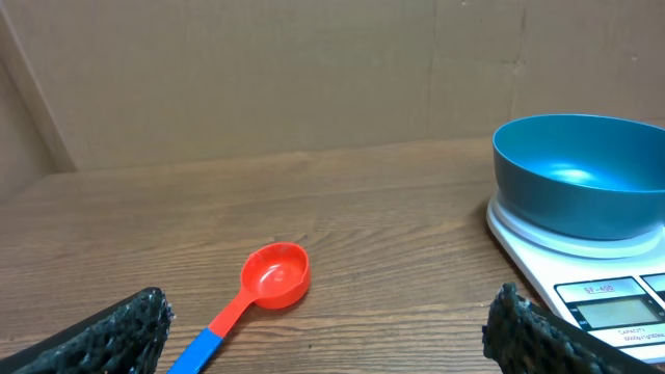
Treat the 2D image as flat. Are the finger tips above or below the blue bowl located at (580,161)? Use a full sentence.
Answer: The finger tips appear below the blue bowl located at (580,161) in the 2D image.
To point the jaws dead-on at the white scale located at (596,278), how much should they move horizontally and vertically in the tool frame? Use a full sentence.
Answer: To line the gripper up with the white scale located at (596,278) in its own frame, it should move 21.7 centimetres right and 11.6 centimetres down.
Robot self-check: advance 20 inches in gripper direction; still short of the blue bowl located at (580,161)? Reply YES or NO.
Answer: NO.
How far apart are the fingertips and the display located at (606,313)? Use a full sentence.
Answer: The gap between the jaw tips and the display located at (606,313) is about 26.5 centimetres.
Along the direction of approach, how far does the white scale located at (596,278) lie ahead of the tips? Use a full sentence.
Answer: The approach depth from the fingertips to the white scale located at (596,278) is about 14.4 centimetres.
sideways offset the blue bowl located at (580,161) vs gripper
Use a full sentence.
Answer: For the fingers to line up with the blue bowl located at (580,161), the hand should shift 27.5 centimetres right.
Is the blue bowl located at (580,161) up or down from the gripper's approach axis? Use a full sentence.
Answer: For pointing at the blue bowl located at (580,161), the required vertical shift in the gripper's own frame is down.
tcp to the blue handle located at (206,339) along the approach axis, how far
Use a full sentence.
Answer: Along the tool axis, the blue handle located at (206,339) sits beyond the tool tip by 11.2 centimetres.
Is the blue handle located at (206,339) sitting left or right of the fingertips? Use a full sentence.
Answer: To reach the blue handle located at (206,339), the hand has to go left.
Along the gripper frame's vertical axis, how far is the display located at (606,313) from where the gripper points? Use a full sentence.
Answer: For the arm to point straight at the display located at (606,313), its up/down shift in the tool frame is 12.3 centimetres down.
